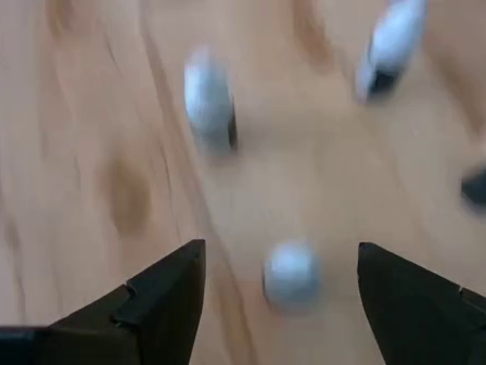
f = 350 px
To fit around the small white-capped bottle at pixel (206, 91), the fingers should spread 1.6 cm.
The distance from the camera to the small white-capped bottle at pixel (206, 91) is 11.9 cm.
